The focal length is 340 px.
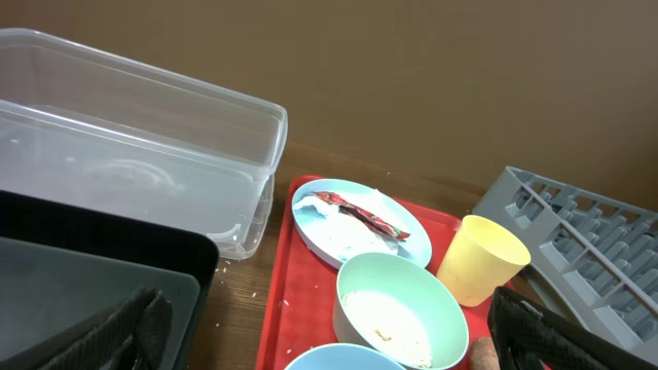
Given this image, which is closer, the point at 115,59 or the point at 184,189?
the point at 184,189

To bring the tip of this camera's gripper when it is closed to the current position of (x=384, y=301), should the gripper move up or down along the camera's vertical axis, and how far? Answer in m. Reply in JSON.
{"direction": "down", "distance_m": 0.079}

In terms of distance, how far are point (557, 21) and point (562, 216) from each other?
0.321 meters

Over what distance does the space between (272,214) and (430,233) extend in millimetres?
235

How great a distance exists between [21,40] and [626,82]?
0.908 metres

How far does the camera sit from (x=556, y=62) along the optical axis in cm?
57.2

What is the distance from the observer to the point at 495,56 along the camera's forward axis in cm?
56.1

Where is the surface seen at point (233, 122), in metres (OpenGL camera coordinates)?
(-0.123, 0.082, -0.431)

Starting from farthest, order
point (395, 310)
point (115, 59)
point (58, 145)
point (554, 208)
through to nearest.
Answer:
1. point (554, 208)
2. point (115, 59)
3. point (395, 310)
4. point (58, 145)

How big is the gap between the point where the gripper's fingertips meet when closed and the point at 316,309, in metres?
0.231

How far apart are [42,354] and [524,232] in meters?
0.541

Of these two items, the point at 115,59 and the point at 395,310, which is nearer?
the point at 395,310

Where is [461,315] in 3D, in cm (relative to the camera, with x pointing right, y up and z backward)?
(11.9, -11.6, -29.8)

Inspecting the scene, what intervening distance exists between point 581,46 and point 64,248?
30.17 inches

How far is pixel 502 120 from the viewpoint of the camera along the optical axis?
62.2 centimetres

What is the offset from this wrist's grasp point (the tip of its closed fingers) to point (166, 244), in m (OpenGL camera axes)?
(-0.138, -0.016, -0.188)

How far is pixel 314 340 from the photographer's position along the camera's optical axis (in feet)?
0.926

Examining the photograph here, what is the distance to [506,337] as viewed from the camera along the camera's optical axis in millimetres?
85

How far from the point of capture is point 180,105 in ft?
1.366

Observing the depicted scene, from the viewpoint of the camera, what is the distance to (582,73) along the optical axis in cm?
58.5

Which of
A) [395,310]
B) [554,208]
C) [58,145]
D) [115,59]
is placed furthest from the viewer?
[554,208]

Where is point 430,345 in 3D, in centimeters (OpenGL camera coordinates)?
(9.0, -14.2, -29.5)

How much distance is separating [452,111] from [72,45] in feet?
1.865

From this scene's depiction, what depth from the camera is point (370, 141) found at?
63.0 cm

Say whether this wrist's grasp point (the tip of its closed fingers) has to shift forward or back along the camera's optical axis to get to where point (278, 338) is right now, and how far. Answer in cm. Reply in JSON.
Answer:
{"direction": "forward", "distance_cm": 17.8}

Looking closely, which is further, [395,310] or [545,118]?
[545,118]

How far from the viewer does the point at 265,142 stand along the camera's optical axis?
44.6cm
